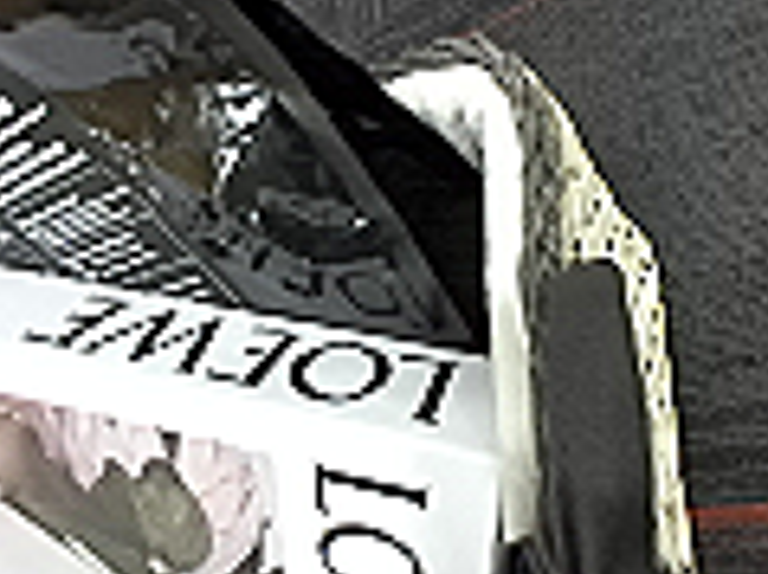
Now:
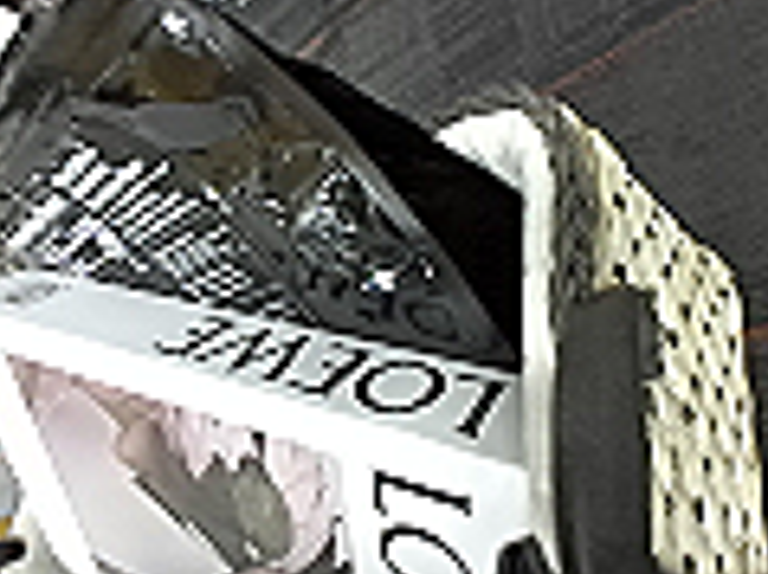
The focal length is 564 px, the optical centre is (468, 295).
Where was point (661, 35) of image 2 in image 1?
[520, 17]
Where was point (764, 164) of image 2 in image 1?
[657, 220]
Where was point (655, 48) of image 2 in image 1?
[510, 35]
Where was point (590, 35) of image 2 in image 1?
[426, 15]
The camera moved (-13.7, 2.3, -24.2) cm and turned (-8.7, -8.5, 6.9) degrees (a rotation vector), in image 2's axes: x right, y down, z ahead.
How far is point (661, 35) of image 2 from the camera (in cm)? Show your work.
Same point in image 1: (520, 17)
Lens distortion: small
Corrected for the turn = (520, 17) rotated by (8.7, 8.5, -6.9) degrees = (572, -117)
Shift in y = -117 - 35 = -152 px
Pixels from centre = -117 - 295 = -412 px
Depth = (focal length · move down - pixels from centre · move ahead) / shift = (564 · 2.3 - (-412) · (-24.2)) / (-152) = (1297.2 - 9970.4) / (-152) = -8673.2 / (-152) = 57.1 cm
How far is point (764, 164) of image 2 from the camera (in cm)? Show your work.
Same point in image 1: (657, 220)
Lens distortion: small
Corrected for the turn = (657, 220) rotated by (8.7, 8.5, -6.9) degrees = (748, 92)
Shift in y = 92 - 164 = -72 px
Pixels from centre = 92 - 295 = -203 px
Depth = (focal length · move down - pixels from centre · move ahead) / shift = (564 · 2.3 - (-203) · (-24.2)) / (-72) = (1297.2 - 4912.6) / (-72) = -3615.4 / (-72) = 50.2 cm
